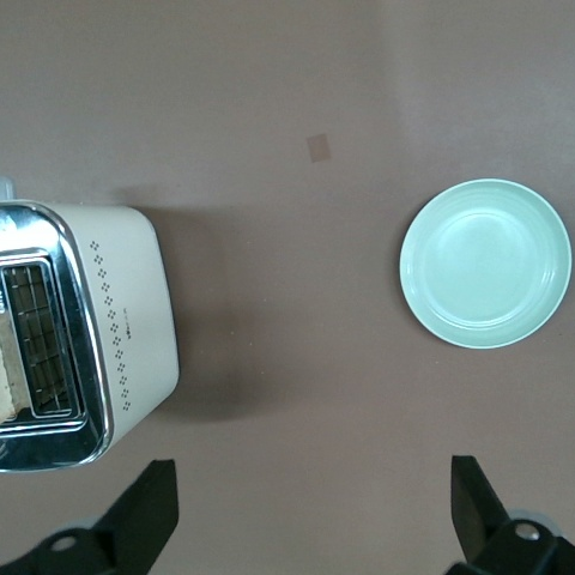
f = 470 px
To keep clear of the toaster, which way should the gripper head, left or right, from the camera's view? right
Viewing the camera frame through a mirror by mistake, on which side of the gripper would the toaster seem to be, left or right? right
